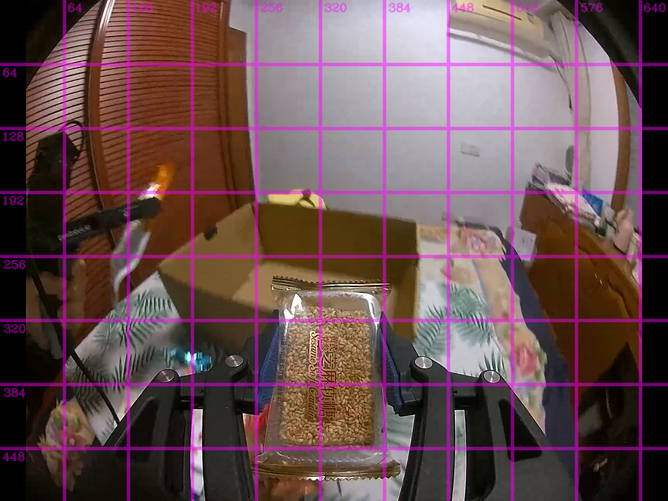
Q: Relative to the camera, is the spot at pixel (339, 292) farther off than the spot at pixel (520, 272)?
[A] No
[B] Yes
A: A
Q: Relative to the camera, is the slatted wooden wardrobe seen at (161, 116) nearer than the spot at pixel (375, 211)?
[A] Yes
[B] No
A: A
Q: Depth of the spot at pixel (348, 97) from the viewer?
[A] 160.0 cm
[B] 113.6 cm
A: A
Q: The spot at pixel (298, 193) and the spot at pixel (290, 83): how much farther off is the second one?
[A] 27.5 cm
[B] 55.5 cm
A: B
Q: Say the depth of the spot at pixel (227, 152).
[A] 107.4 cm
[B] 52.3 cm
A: A
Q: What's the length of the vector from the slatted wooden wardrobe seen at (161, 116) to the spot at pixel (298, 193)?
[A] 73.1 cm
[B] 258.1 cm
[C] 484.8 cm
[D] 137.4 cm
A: A
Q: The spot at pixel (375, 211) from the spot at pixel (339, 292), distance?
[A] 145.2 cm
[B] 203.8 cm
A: B
